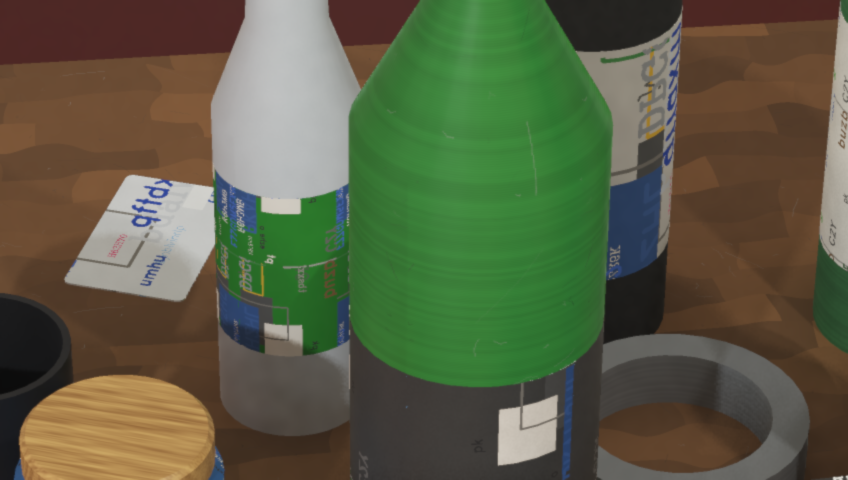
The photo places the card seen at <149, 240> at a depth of 1.47 meters.
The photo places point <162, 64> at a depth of 1.59 meters.
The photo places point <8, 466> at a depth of 1.26 meters.
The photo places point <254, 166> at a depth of 1.29 meters.
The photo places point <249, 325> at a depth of 1.33 meters.
